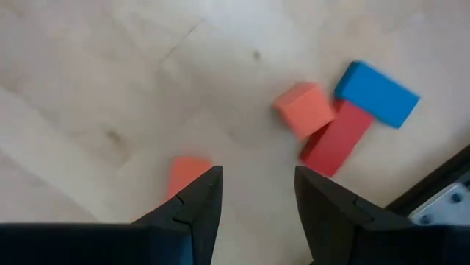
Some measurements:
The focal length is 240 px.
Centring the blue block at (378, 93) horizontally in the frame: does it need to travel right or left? Left.
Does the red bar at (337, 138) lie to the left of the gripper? No.
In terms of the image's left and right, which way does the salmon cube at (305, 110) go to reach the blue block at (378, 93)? Right.
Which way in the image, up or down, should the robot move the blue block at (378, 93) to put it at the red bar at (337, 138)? Down.
